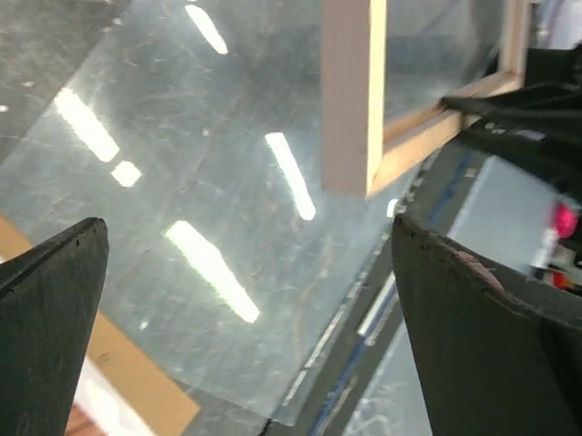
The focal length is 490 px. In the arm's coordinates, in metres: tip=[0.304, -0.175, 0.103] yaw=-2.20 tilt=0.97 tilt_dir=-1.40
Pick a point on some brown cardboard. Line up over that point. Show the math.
Brown cardboard: pixel (162, 405)
Going straight down, the gripper lands at: (87, 169)
Offset right in the picture ≈ 0.032 m
Offset up in the picture ≈ -0.144 m
Picture right, in the arm's axes = (cos(yaw), sin(yaw)) = (cos(-2.20), sin(-2.20)) = (-0.589, -0.808)
Picture up, in the arm's axes = (-sin(yaw), cos(yaw)) = (0.808, -0.589)
Move = offset right * picture right + offset up * picture up = 0.032 * (-0.589, -0.808) + (-0.144) * (0.808, -0.589) = (-0.135, 0.059) m
Goal = tip + move = (0.304, -0.175) + (-0.135, 0.059) = (0.169, -0.116) m
Length of the move = sqrt((-0.135)^2 + 0.059^2) = 0.147 m
Lined up before moving (within 0.02 m)? 0.147 >= 0.02, so no
